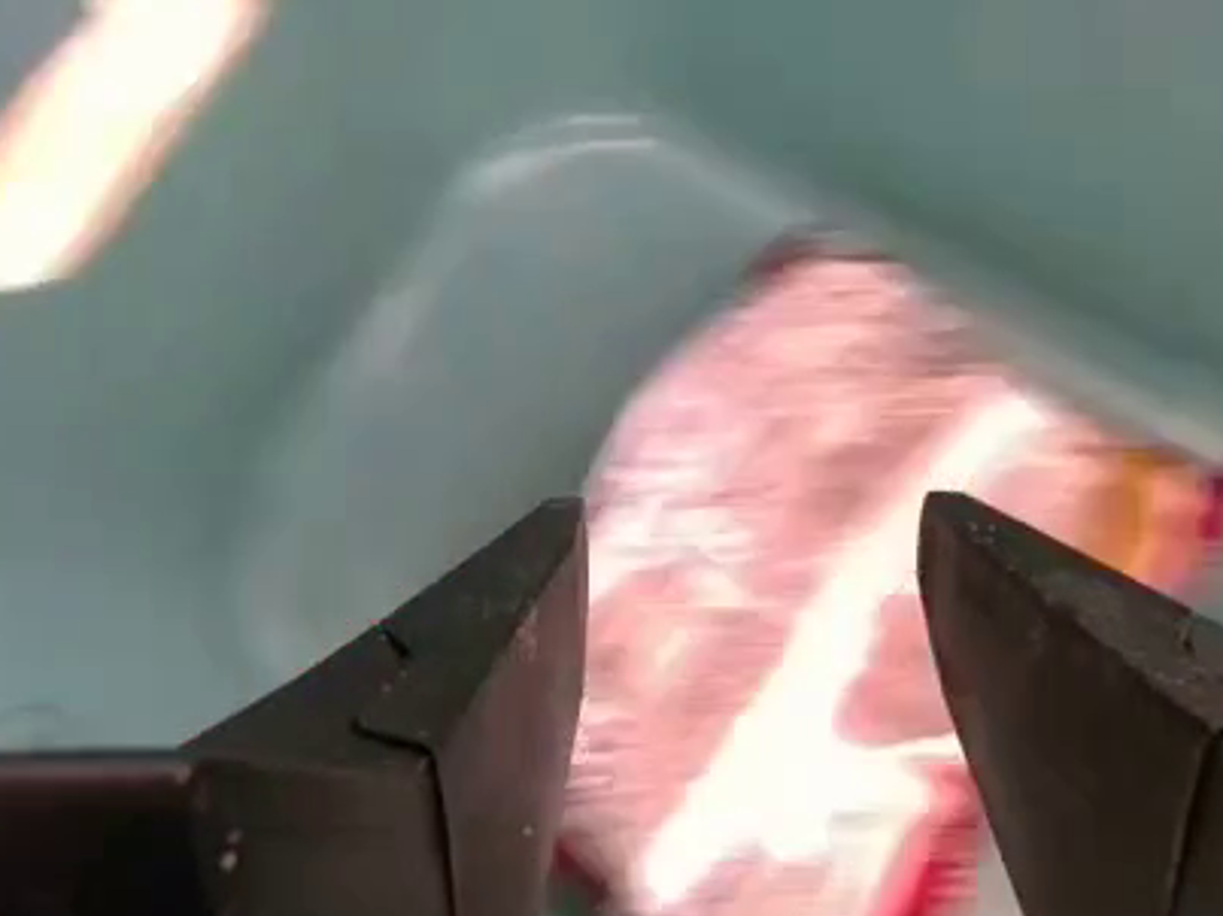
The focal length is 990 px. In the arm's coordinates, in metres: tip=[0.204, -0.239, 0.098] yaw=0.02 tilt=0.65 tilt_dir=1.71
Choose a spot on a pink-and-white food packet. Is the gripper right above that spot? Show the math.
Pink-and-white food packet: at (820, 571)
Going straight down, the gripper lands at: (776, 603)
Offset right in the image ≈ 0.009 m
Offset up in the image ≈ 0.006 m
Image right, in the arm's axes = (cos(yaw), sin(yaw)) = (cos(0.02), sin(0.02)) = (1.000, 0.020)
Image up, in the arm's axes = (-sin(yaw), cos(yaw)) = (-0.020, 1.000)
Move = offset right * image right + offset up * image up = 0.009 * (1.000, 0.020) + 0.006 * (-0.020, 1.000) = (0.009, 0.006) m
Target = tip + move = (0.204, -0.239) + (0.009, 0.006) = (0.213, -0.233) m
Length of the move = sqrt(0.009^2 + 0.006^2) = 0.011 m
Lined up (within 0.02 m)? 0.011 < 0.02, so yes
